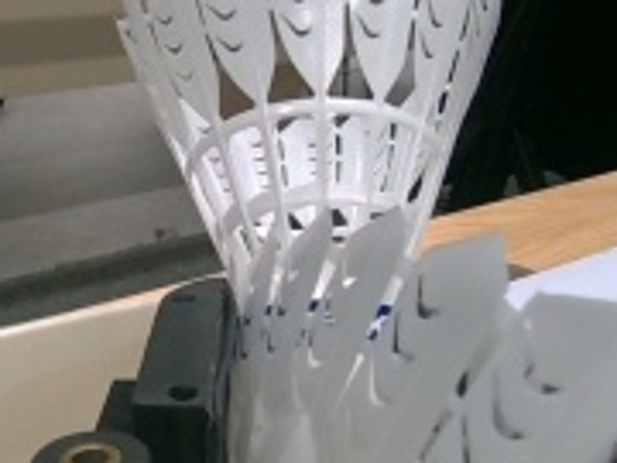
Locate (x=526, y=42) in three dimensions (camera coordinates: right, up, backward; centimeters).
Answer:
(38.8, 33.6, -140.9)

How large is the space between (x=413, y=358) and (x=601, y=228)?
52.0 centimetres

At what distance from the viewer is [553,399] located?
68 millimetres

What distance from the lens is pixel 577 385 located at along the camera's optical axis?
2.69 inches

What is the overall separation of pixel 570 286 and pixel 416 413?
0.396m

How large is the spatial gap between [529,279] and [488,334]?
392mm

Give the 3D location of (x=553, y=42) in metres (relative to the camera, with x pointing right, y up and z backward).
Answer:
(0.445, 0.342, -1.441)

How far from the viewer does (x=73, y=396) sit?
0.122 m

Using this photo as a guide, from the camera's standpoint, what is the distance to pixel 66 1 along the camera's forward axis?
4.104 feet

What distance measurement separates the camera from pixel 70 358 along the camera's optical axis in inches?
5.03

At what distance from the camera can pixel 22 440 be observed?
0.126 meters

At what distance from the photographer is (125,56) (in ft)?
4.478

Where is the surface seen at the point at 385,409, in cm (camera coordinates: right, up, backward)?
(0.8, -1.8, -7.3)

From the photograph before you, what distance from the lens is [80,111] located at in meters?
1.954

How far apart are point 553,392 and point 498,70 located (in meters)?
1.464

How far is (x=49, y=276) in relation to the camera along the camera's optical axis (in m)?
1.351
